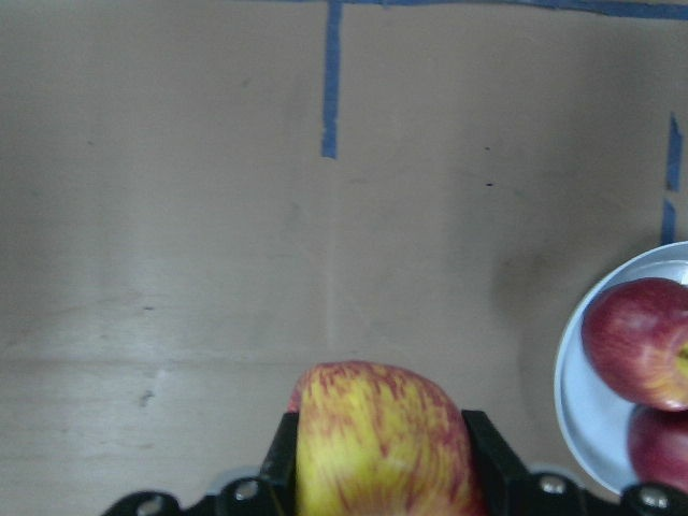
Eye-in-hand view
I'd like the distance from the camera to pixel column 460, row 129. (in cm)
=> 32.9 cm
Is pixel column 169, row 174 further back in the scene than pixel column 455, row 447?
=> yes
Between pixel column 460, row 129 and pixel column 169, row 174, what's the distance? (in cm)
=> 19.2 cm
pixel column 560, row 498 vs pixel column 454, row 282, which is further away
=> pixel column 454, row 282
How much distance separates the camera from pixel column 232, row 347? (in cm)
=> 33.4 cm
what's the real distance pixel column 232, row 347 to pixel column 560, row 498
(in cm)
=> 26.0 cm
